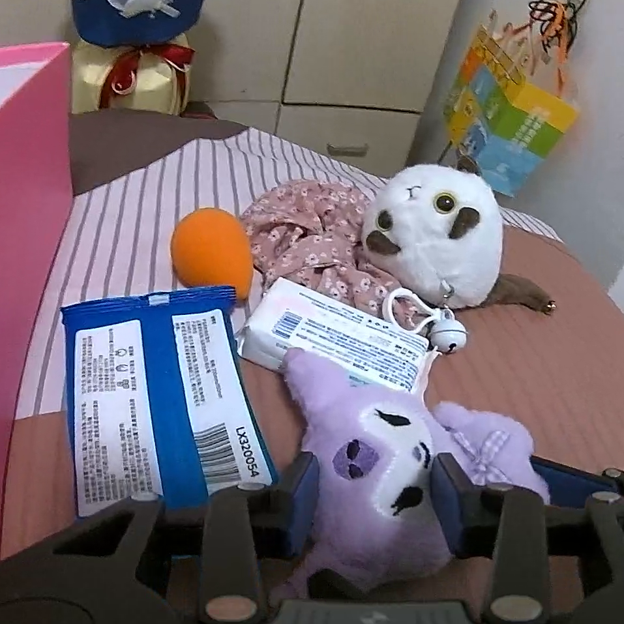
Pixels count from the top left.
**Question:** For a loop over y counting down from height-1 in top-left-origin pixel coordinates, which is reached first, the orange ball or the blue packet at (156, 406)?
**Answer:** The blue packet.

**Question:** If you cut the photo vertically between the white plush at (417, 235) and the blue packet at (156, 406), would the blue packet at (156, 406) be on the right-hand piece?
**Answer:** No.

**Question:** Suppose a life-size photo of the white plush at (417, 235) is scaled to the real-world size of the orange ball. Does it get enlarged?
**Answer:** No.

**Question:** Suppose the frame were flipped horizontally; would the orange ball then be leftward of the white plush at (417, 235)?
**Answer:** No.

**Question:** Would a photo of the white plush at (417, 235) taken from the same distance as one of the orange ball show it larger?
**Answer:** Yes.

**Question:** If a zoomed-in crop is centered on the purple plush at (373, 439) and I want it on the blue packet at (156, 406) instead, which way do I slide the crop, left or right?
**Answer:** Left.

